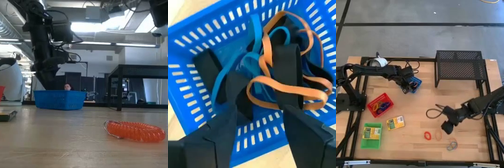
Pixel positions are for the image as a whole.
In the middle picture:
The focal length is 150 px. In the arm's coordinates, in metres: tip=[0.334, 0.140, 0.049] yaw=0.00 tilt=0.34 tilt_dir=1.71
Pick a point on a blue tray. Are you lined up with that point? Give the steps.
Blue tray: pixel (179, 74)
Spot straight below the gripper: (257, 104)
Error right in the picture: about -0.069 m
Error up in the picture: about 0.029 m
Picture right, in the arm's axes = (cos(yaw), sin(yaw)) = (cos(0.00), sin(0.00)) = (1.000, 0.000)
Picture up, in the arm's axes = (-sin(yaw), cos(yaw)) = (0.000, 1.000)
Move = error right * picture right + error up * picture up = -0.069 * (1.000, 0.000) + 0.029 * (0.000, 1.000) = (-0.069, 0.029) m
Goal = tip + move = (0.334, 0.140) + (-0.069, 0.029) = (0.265, 0.169) m
Distance to move = sqrt((-0.069)^2 + 0.029^2) = 0.075 m
Lined up (within 0.02 m)? 0.075 >= 0.02, so no
